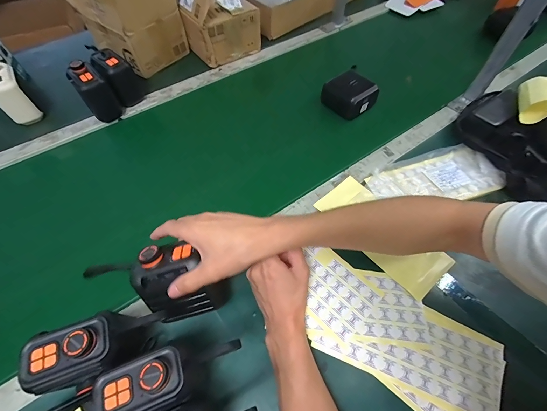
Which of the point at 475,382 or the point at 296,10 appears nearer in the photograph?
the point at 475,382

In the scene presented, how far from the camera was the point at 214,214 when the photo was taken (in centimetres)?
30.3

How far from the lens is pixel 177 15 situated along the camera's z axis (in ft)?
2.062

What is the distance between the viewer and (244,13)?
0.619 meters

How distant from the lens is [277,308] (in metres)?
0.311

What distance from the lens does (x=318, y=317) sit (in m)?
0.353

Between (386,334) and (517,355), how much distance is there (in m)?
0.171

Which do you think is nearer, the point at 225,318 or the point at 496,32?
the point at 225,318

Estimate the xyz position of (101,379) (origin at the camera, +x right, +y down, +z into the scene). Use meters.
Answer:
(-0.160, 0.161, 0.244)

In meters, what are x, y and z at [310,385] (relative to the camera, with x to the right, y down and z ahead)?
(0.039, 0.190, 0.279)

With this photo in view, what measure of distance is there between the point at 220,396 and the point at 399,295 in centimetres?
26.4

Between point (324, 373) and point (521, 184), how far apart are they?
41.2cm

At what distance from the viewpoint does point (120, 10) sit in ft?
1.780

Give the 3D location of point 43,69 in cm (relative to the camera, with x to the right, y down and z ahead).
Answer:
(-61.9, -36.5, 71.0)

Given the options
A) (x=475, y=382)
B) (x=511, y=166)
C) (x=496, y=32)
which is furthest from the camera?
(x=496, y=32)

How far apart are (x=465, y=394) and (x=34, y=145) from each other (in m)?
0.816

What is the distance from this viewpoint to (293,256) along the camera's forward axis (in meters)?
0.335

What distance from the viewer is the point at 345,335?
34.0cm

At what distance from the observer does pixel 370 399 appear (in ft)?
1.009

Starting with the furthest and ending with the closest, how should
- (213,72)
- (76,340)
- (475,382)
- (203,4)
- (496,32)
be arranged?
(496,32), (213,72), (203,4), (475,382), (76,340)

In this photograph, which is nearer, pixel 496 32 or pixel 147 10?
pixel 147 10

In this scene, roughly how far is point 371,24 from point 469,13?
1.139ft

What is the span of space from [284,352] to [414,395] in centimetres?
16.1
